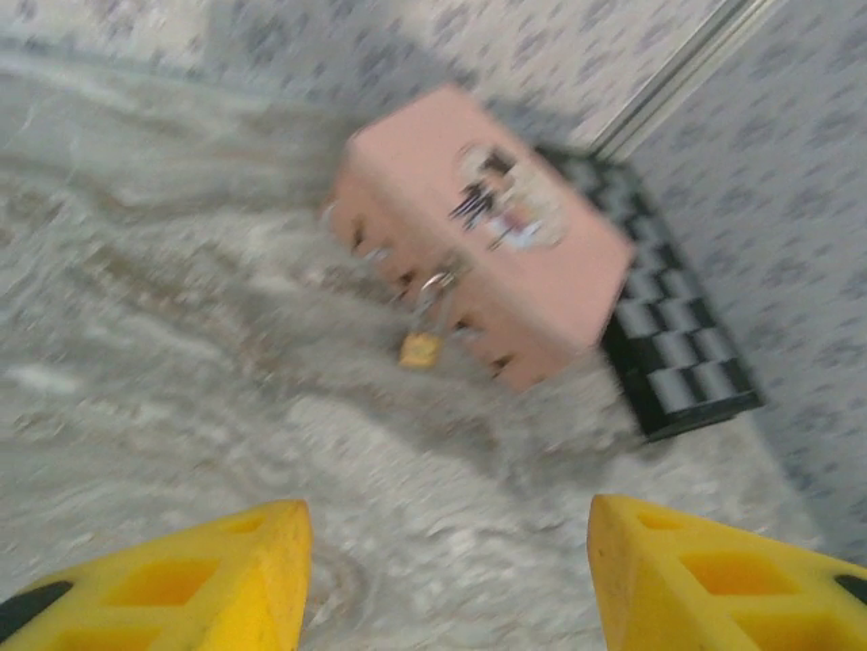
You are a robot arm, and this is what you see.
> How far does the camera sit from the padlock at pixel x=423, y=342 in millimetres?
413
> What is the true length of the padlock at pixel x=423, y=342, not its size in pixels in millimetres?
78
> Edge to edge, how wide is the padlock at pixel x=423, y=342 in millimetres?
29
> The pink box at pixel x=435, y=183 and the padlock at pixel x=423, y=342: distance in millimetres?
123
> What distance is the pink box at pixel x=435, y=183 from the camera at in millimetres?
413
